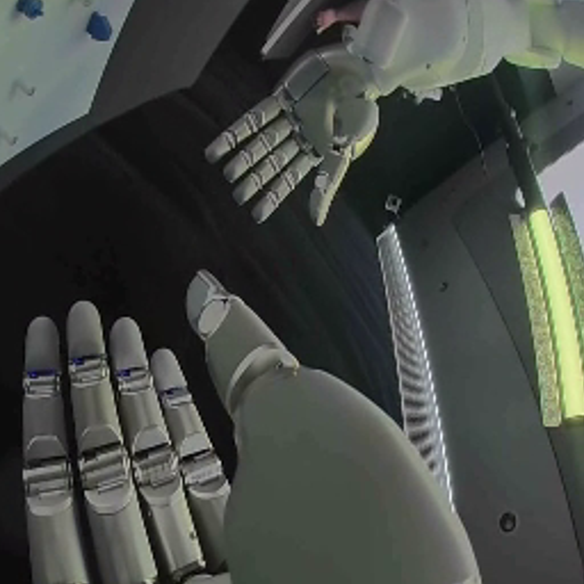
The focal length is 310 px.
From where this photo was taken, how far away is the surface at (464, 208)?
84.6 in
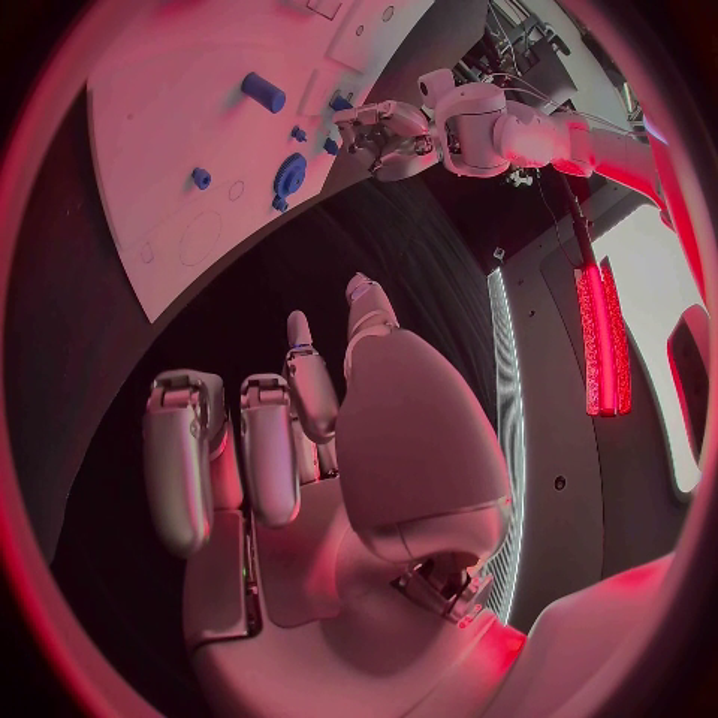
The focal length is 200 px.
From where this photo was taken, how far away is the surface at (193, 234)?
6.7 in
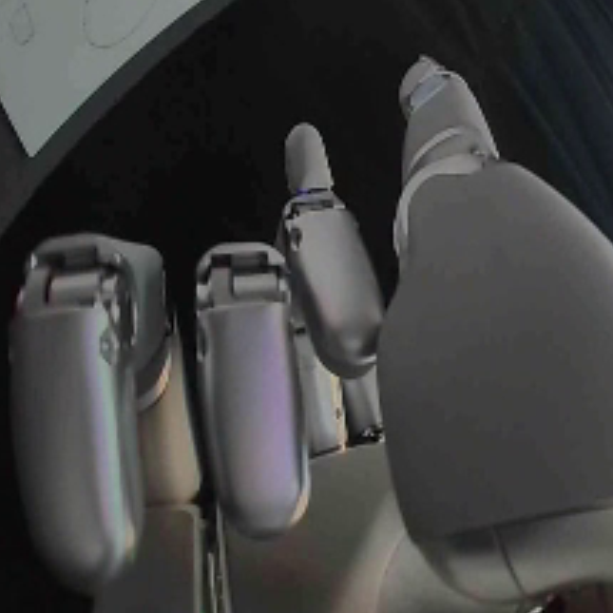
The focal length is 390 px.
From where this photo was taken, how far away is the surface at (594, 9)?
46.5 in
